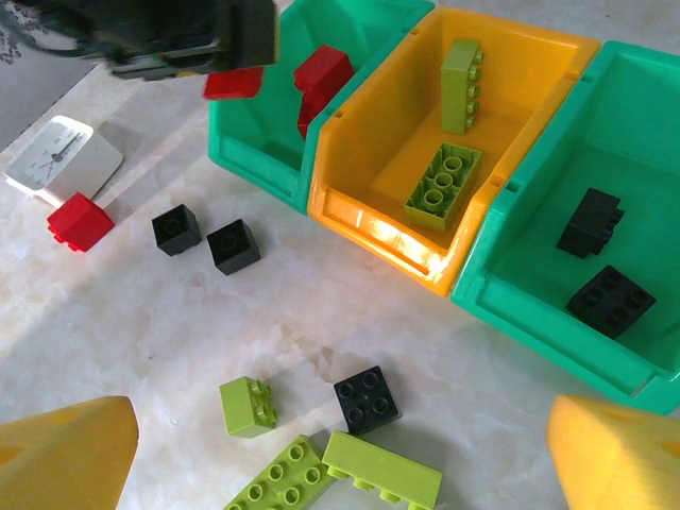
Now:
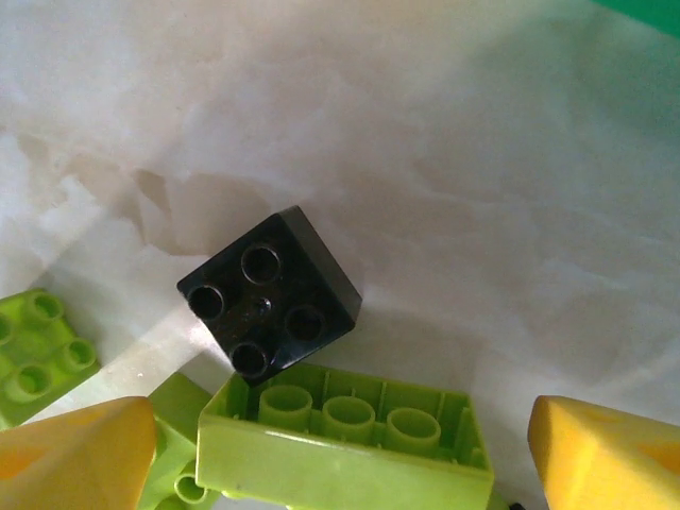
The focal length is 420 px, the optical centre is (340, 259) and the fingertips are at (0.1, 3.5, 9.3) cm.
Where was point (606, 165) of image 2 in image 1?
[503, 378]
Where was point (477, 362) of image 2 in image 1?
[448, 456]
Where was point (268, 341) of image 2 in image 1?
[364, 410]
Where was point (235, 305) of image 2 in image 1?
[355, 395]
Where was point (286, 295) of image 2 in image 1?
[375, 394]
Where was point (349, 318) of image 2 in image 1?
[397, 408]
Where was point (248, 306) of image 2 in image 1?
[359, 396]
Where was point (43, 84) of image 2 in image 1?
[299, 310]
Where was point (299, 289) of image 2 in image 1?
[380, 392]
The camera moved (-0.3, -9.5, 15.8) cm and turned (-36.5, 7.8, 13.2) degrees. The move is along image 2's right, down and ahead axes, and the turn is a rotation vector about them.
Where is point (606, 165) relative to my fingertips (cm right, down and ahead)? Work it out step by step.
In image 1: (503, 378)
Lens distortion: small
Corrected for the turn = (503, 378) rotated by (36.5, -7.8, -13.2) degrees = (437, 68)
Shift in x = 437 - 606 = -169 px
Pixels from centre = 437 - 340 = 97 px
Depth = (focal length * move right - pixels from centre * move ahead) / shift = (420 * (-0.3) - 97 * 15.8) / (-169) = (-126 - 1532.6) / (-169) = -1658.6 / (-169) = 9.8 cm
Right of the camera = (x - centre x) * depth / focal length = (606 - 340) * 9.8 / 420 = 6.2 cm
Down from the camera = (y - centre y) * depth / focal length = (165 - 259) * 9.8 / 420 = -2.2 cm
Offset = (right, down, depth) - fingertips = (6.2, -2.2, 9.8) - (0.1, 3.5, 9.3) = (6.1, -5.7, 0.5) cm
If I closed now, would that point be between the fingertips? no
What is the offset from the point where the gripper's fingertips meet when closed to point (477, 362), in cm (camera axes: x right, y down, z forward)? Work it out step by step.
In image 1: (448, 456)
Lens distortion: small
Corrected for the turn = (448, 456) rotated by (36.5, -7.8, -13.2) degrees = (391, 154)
Shift in y = 154 - 362 = -208 px
Pixels from centre = 154 - 259 = -105 px
Depth = (focal length * move down - pixels from centre * move ahead) / shift = (420 * (-9.5) - (-105) * 15.8) / (-208) = (-3990 - (-1659)) / (-208) = -2331 / (-208) = 11.2 cm
Right of the camera = (x - centre x) * depth / focal length = (477 - 340) * 11.2 / 420 = 3.7 cm
Down from the camera = (y - centre y) * depth / focal length = (362 - 259) * 11.2 / 420 = 2.7 cm
Offset = (right, down, depth) - fingertips = (3.7, 2.7, 11.2) - (0.1, 3.5, 9.3) = (3.6, -0.8, 1.9) cm
If I closed now, would that point be between the fingertips? no
